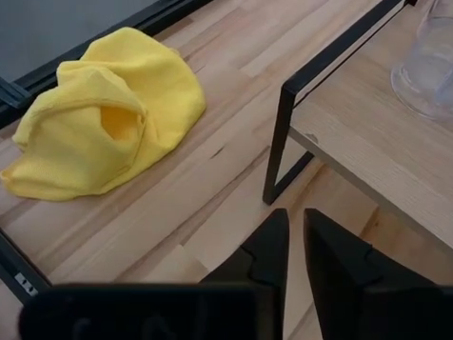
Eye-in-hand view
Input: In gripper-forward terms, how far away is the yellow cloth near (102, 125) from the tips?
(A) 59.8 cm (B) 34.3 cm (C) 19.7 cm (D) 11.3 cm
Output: (C)
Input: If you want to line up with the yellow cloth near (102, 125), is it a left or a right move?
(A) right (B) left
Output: (B)
